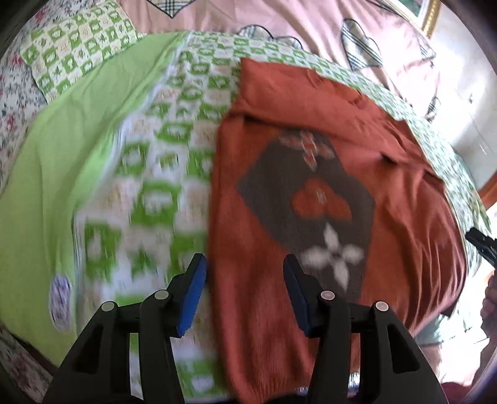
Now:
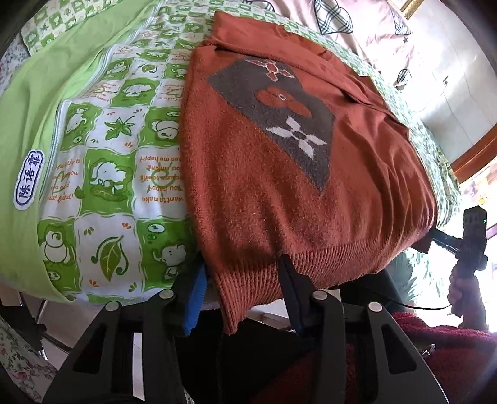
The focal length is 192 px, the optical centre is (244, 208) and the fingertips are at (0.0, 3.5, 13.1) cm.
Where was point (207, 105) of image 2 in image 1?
[237, 236]
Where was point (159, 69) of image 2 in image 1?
[180, 161]
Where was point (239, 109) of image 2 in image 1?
[273, 233]
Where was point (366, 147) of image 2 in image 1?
[403, 235]
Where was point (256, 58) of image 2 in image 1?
[291, 133]
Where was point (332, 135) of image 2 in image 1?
[370, 236]
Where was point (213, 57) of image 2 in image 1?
[242, 137]
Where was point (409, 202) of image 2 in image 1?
[438, 281]
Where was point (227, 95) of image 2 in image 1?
[260, 211]
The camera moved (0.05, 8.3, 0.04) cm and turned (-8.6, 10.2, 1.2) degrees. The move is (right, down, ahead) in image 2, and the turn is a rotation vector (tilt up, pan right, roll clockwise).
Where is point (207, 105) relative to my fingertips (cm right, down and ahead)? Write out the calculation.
In image 1: (237, 236)
Lens distortion: too large to triangulate
Estimated depth ≈ 14.1 cm
Right of the camera ≈ -3.1 cm
Down from the camera ≈ -8.6 cm
From the fingertips = (right, down, depth) − fingertips = (-3.1, -8.6, 14.1) − (0.0, 3.5, 13.1) = (-3.1, -12.1, 1.0) cm
Between the fingers? no
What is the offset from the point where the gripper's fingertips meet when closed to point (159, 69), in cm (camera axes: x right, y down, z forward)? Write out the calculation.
In image 1: (180, 161)
Lens distortion: too large to triangulate
Estimated depth ≈ 15.0 cm
Right of the camera ≈ -9.2 cm
Down from the camera ≈ -15.0 cm
From the fingertips = (right, down, depth) − fingertips = (-9.2, -15.0, 15.0) − (0.0, 3.5, 13.1) = (-9.2, -18.5, 1.9) cm
Between the fingers? no
